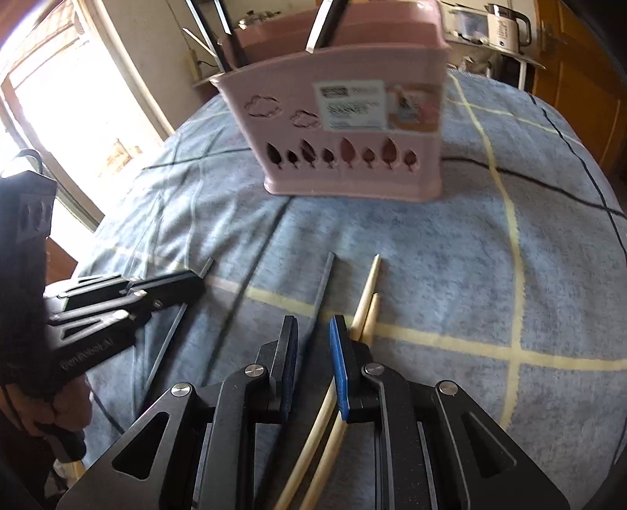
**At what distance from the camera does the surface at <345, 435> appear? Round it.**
10 centimeters

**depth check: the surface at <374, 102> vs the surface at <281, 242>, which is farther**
The surface at <281, 242>

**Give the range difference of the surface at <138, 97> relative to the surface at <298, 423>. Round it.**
72 centimeters

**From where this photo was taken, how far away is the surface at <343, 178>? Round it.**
17 centimeters

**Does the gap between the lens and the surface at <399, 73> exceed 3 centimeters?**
Yes

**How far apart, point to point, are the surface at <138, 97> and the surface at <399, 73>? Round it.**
149 centimeters

